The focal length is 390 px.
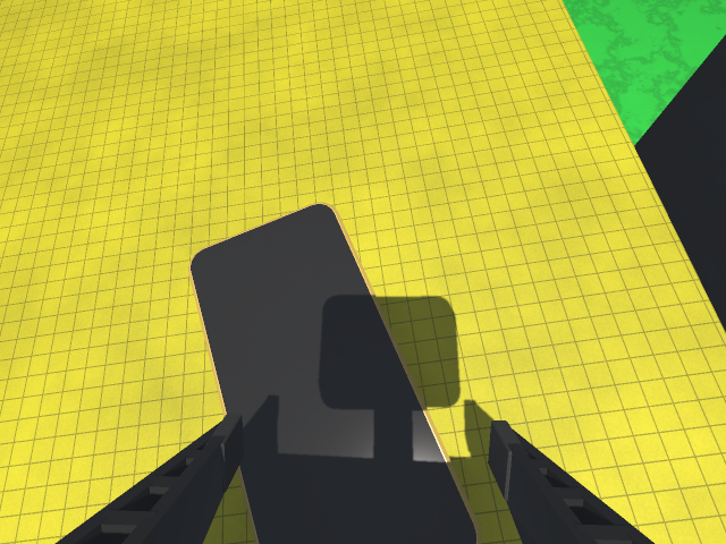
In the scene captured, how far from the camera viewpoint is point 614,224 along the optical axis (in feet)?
0.59

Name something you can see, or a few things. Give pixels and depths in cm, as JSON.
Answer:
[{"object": "phone", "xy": [321, 392], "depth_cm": 15.7}]

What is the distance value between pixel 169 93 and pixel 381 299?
190 millimetres

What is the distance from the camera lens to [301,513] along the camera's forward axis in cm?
14.2

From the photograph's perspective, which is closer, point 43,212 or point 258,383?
point 258,383

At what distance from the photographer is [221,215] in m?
0.20

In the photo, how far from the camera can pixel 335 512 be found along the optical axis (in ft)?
0.46

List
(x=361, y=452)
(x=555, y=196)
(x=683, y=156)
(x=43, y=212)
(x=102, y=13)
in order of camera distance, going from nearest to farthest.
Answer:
(x=361, y=452)
(x=555, y=196)
(x=43, y=212)
(x=102, y=13)
(x=683, y=156)

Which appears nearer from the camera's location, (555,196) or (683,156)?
(555,196)

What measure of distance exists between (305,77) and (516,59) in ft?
0.41

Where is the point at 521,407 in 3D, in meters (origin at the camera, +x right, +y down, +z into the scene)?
(0.064, 0.054, 0.156)

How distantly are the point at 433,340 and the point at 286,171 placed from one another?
0.390ft

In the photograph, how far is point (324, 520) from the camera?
0.461ft

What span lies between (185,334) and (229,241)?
4.8 centimetres

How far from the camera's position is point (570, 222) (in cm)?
18.4

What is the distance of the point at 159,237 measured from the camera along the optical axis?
7.98 inches

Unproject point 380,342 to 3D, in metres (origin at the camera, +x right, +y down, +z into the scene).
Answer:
(0.007, 0.030, 0.163)

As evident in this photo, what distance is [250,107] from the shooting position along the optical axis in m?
0.23
